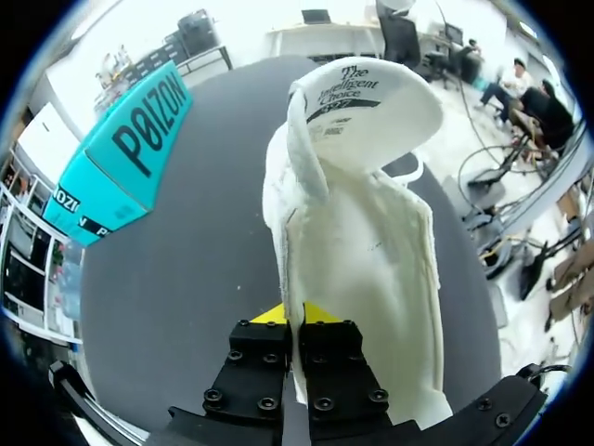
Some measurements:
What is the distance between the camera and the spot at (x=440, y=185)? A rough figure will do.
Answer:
Roughly 20 cm.
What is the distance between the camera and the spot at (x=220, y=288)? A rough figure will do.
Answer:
Roughly 18 cm.
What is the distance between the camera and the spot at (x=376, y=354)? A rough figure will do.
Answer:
Roughly 13 cm.
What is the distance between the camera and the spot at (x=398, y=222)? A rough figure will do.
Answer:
Roughly 16 cm.
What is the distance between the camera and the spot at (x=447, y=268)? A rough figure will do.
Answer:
Roughly 16 cm.
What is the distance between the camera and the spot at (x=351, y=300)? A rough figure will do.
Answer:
Roughly 15 cm.
